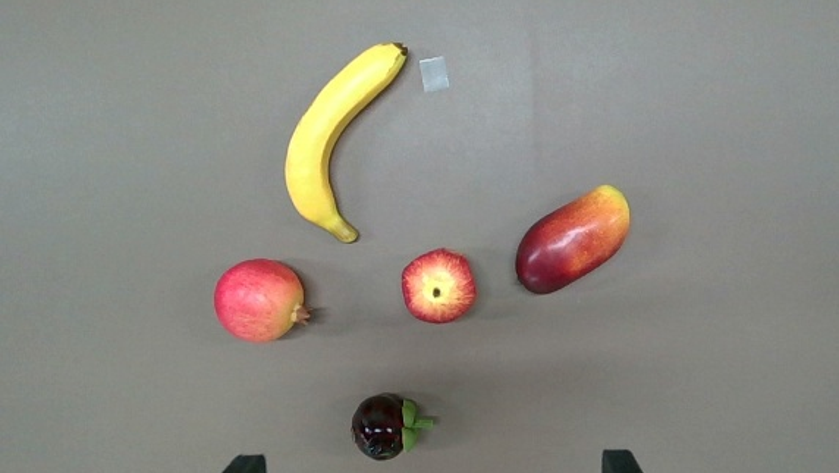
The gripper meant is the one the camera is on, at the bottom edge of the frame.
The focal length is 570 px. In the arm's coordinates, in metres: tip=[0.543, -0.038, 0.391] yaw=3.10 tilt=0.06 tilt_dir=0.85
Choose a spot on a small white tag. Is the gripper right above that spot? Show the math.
Small white tag: pixel (434, 75)
Spot straight below the gripper: (478, 259)
Error right in the image ≈ -0.037 m
Error up in the image ≈ 0.176 m
Image right, in the arm's axes = (cos(yaw), sin(yaw)) = (cos(3.10), sin(3.10)) = (-0.999, 0.042)
Image up, in the arm's axes = (-sin(yaw), cos(yaw)) = (-0.042, -0.999)
Move = error right × image right + error up × image up = -0.037 × (-0.999, 0.042) + 0.176 × (-0.042, -0.999) = (0.030, -0.177) m
Goal = tip + move = (0.543, -0.038) + (0.030, -0.177) = (0.573, -0.215) m
Distance to move = √(0.030² + (-0.177)²) = 0.180 m
Lined up (within 0.02 m)? 0.180 ≥ 0.02, so no
